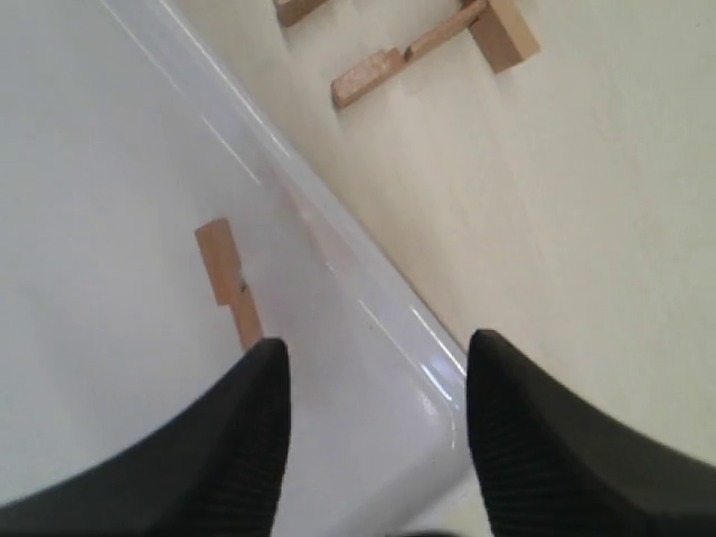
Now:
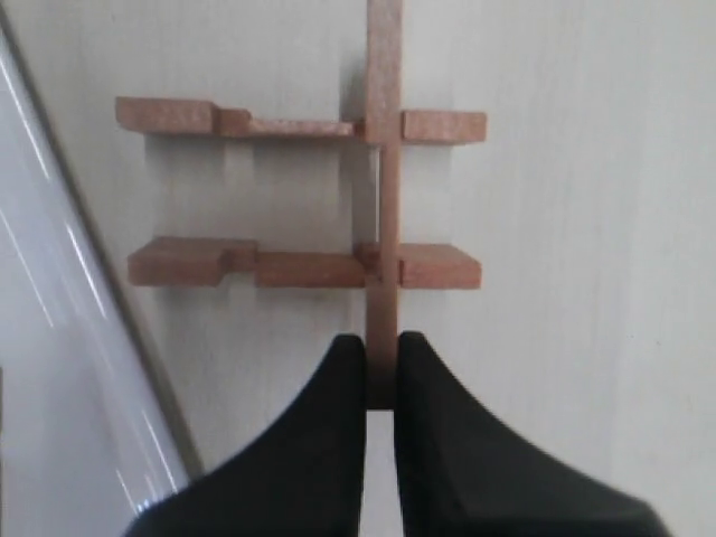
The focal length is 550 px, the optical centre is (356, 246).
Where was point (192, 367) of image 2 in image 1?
[347, 168]
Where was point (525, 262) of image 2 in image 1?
out of view
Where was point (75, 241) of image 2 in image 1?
[237, 99]
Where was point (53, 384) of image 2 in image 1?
[259, 210]
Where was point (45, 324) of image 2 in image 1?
[239, 169]
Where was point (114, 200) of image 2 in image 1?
[251, 63]
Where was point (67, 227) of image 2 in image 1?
[229, 91]
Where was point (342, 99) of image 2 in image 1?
out of view
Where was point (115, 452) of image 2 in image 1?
[318, 246]
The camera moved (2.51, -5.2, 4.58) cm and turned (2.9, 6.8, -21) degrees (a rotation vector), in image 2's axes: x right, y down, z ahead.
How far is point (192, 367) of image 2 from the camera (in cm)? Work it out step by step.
Same point in image 1: (347, 168)
Lens distortion: small
Corrected for the turn = (347, 168) rotated by (-2.9, -6.8, 21) degrees = (307, 185)
Shift in y = 185 - 367 = -182 px
Pixels from centre = 185 - 246 = -61 px
Depth = (focal length * move down - pixels from centre * move ahead) / shift = (550 * (-5.2) - (-61) * 4.58) / (-182) = (-2860 - (-279.38)) / (-182) = -2580.62 / (-182) = 14.2 cm
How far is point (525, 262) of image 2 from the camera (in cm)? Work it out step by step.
Same point in image 1: out of view, so can't triangulate
Depth: about 15.0 cm
